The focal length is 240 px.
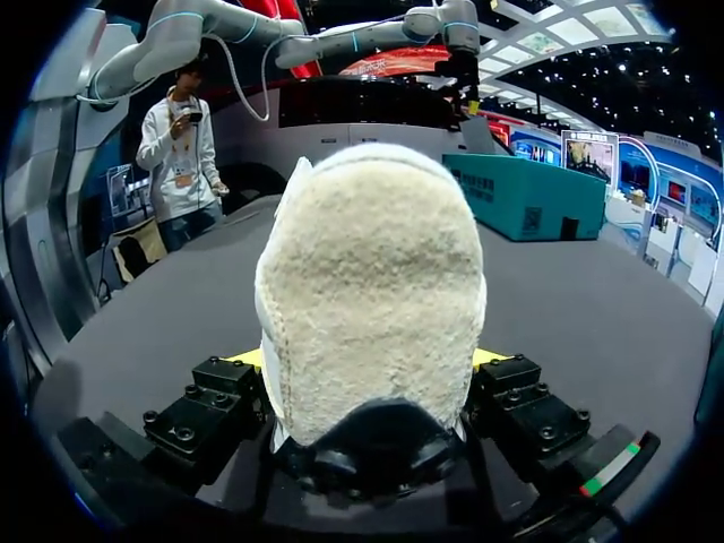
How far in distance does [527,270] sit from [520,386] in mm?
245

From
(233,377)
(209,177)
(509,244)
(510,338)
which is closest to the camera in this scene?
(233,377)

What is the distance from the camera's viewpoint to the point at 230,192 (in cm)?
232.4

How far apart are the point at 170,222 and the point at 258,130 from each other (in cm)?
177.6

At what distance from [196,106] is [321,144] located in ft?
4.911

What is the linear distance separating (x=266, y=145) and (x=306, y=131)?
1.490ft

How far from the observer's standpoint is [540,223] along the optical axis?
1.090ft

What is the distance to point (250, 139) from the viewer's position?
2.164 m

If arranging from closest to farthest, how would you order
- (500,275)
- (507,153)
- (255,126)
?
(500,275)
(255,126)
(507,153)

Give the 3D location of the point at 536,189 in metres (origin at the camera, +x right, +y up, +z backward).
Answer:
(0.283, 0.118, -0.307)

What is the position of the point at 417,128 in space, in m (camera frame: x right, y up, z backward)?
(0.574, 1.426, -2.248)

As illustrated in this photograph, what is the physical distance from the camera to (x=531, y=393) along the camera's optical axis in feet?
0.185

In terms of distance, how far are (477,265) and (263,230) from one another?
0.445 m

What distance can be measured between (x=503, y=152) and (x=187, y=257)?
3.101 meters

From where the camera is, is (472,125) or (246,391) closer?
(246,391)

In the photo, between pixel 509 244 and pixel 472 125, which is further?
pixel 472 125

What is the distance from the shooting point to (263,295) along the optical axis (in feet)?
0.191

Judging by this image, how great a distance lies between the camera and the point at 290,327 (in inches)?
2.20

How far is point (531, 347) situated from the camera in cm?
14.0

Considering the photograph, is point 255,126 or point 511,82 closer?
point 255,126

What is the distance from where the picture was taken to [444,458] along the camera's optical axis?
1.79 inches

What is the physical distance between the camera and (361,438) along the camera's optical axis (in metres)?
0.048

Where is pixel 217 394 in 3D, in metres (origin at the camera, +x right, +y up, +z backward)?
(-0.049, -0.044, -0.059)
